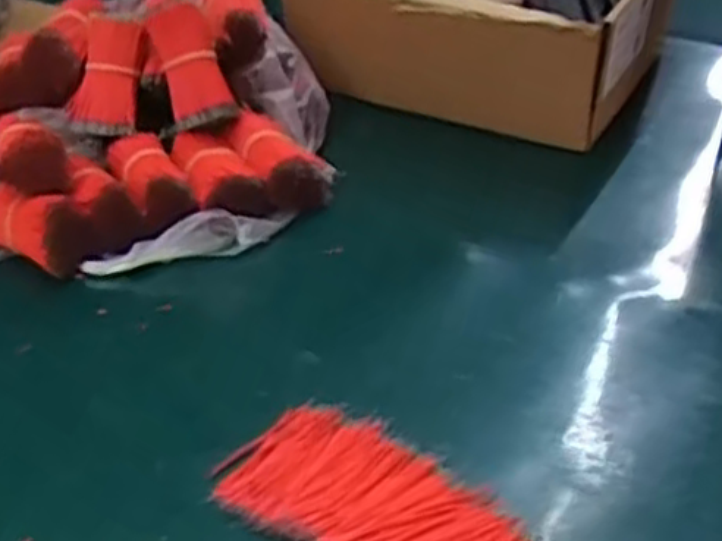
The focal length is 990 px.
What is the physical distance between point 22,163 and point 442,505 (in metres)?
0.288

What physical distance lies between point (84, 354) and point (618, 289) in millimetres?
266

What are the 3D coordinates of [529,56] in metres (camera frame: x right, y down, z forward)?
(0.095, -0.122, 0.587)

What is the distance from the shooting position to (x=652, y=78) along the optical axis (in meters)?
0.686

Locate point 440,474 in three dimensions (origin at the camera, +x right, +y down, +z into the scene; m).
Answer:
(0.032, 0.083, 0.402)

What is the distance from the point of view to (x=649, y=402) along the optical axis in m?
0.439

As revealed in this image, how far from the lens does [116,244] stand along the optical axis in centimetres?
51.7

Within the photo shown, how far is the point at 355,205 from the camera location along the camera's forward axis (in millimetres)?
581

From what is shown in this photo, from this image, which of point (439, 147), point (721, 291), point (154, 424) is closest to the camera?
point (154, 424)

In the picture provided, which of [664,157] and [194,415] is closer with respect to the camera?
[194,415]

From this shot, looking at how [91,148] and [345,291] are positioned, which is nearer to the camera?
[345,291]

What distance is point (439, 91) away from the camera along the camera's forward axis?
0.632 meters

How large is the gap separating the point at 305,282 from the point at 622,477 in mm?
193

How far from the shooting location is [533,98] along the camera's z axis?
607 mm

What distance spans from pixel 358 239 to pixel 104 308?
0.474ft

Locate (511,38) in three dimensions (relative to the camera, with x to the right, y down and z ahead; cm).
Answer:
(8.5, -13.2, 58.4)

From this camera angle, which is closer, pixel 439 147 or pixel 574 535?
pixel 574 535

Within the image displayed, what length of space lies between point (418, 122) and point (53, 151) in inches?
9.56

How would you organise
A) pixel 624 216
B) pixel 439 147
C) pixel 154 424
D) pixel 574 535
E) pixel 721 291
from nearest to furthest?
pixel 574 535 → pixel 154 424 → pixel 721 291 → pixel 624 216 → pixel 439 147

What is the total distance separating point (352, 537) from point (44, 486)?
0.134m

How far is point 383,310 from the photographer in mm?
505

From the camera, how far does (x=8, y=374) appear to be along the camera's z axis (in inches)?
17.93

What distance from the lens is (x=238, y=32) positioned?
0.580m
